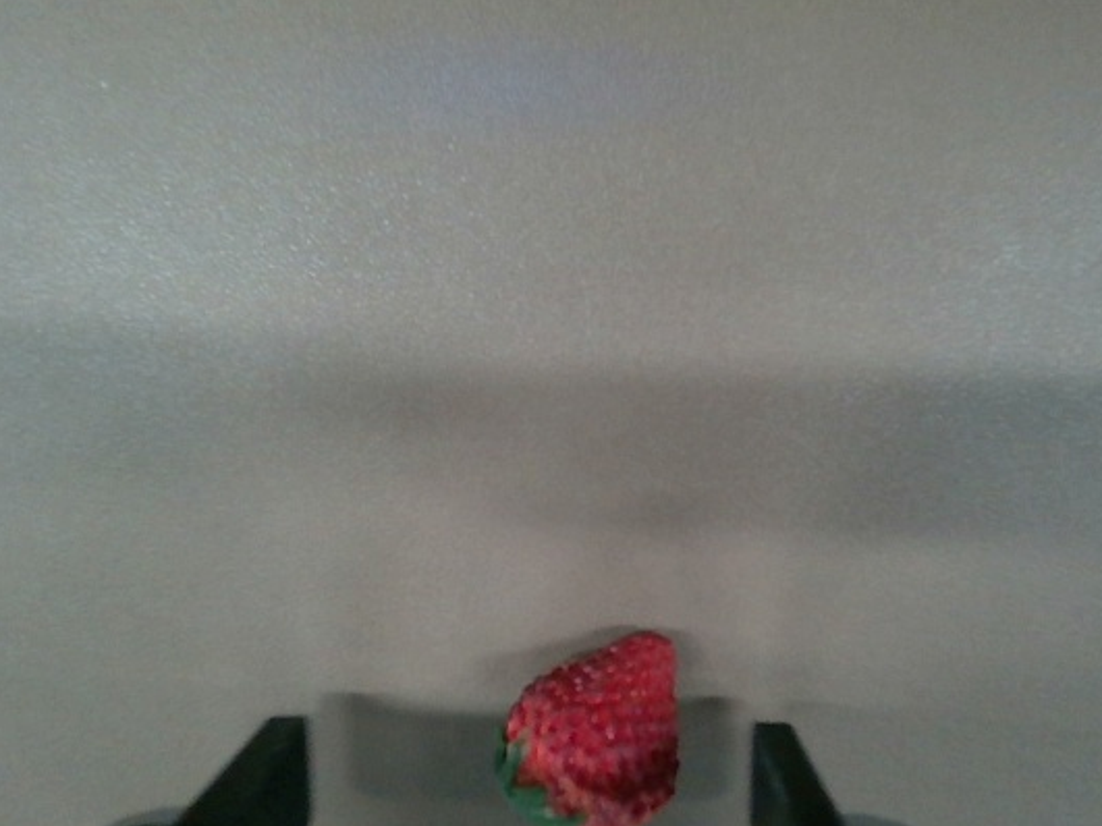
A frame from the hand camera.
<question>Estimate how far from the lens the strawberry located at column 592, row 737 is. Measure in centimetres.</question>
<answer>About 13.1 centimetres.</answer>
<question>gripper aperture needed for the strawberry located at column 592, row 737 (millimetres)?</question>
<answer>About 30 millimetres.</answer>
